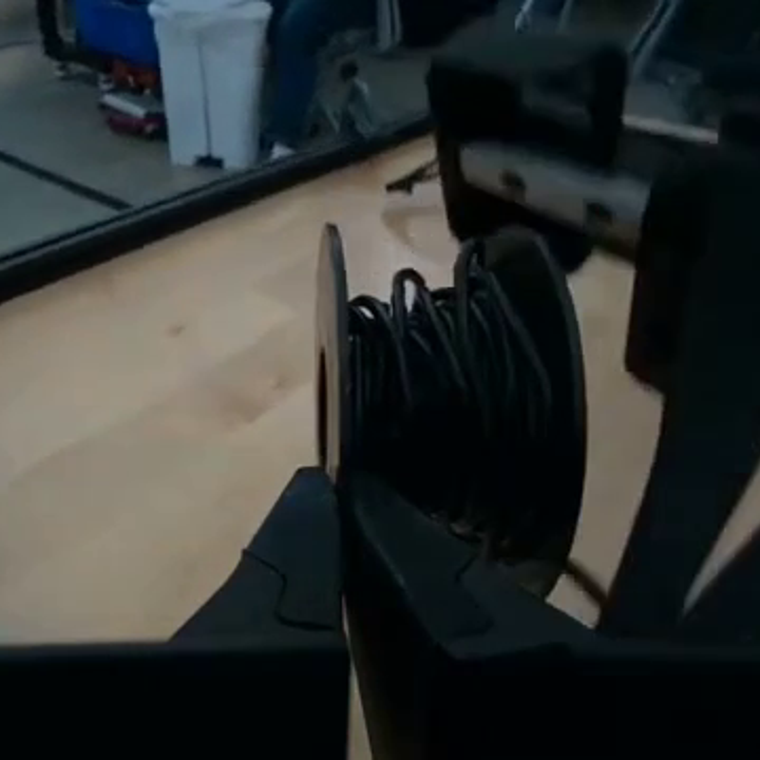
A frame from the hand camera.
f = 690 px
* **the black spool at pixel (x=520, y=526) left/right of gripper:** right
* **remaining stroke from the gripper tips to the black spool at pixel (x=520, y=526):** 6 mm
